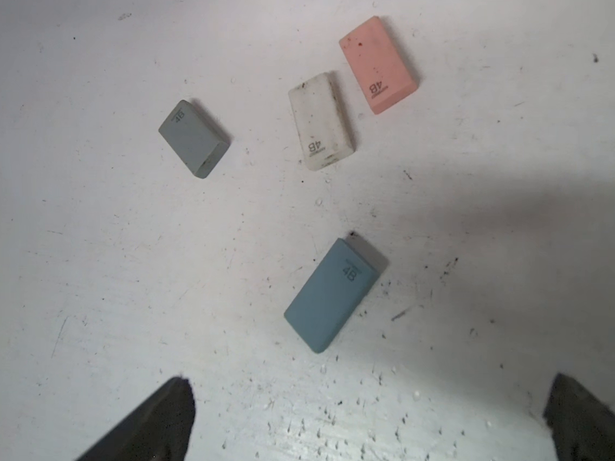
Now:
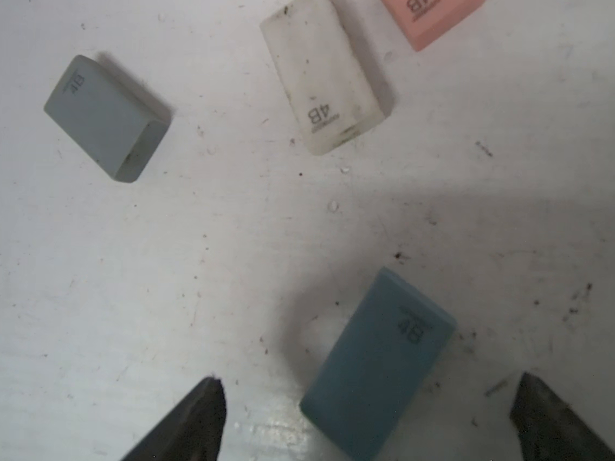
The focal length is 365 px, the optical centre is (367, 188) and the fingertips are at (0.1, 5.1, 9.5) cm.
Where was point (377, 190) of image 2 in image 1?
[345, 194]
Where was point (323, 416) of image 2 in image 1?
[296, 324]
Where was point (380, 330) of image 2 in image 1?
[333, 273]
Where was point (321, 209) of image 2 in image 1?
[311, 203]
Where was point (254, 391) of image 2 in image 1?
[259, 310]
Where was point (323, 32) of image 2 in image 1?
[322, 100]
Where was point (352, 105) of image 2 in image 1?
[333, 143]
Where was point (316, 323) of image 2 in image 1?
[301, 271]
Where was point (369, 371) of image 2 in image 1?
[324, 295]
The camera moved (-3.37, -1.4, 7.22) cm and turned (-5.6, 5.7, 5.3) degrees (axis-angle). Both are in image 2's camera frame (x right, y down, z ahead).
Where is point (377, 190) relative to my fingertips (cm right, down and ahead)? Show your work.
Same point in image 1: (345, 194)
Lens distortion: small
Corrected for the turn = (345, 194) rotated by (5.6, -5.7, -5.3) degrees = (307, 162)
Disparity in x = 307 - 377 = -70 px
Pixels from centre = 307 - 367 = -60 px
Depth = (focal length * move right - pixels from centre * move ahead) / disparity = (365 * (-3.37) - (-60) * 7.22) / (-70) = (-1230.05 - (-433.2)) / (-70) = -796.85 / (-70) = 11.4 cm
Right of the camera = (x - centre x) * depth / focal length = (377 - 367) * 11.4 / 365 = 0.3 cm
Down from the camera = (y - centre y) * depth / focal length = (190 - 188) * 11.4 / 365 = 0.1 cm
Offset = (right, down, depth) - fingertips = (0.3, 0.1, 11.4) - (0.1, 5.1, 9.5) = (0.2, -5.0, 1.9) cm
Would closing now pinch that exact spot? no
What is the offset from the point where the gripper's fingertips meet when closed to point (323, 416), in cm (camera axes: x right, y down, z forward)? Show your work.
Same point in image 1: (296, 324)
Lens distortion: small
Corrected for the turn = (296, 324) rotated by (5.6, -5.7, -5.3) degrees = (272, 295)
Disparity in y = 295 - 416 = -121 px
Pixels from centre = 295 - 188 = 107 px
Depth = (focal length * move down - pixels from centre * move ahead) / disparity = (365 * (-1.4) - 107 * 7.22) / (-121) = (-511 - 772.54) / (-121) = -1283.54 / (-121) = 10.6 cm
Right of the camera ~ -1.3 cm
Down from the camera ~ 6.2 cm
Offset = (right, down, depth) - fingertips = (-1.3, 6.2, 10.6) - (0.1, 5.1, 9.5) = (-1.4, 1.1, 1.1) cm
Would closing now pinch that exact spot? maybe
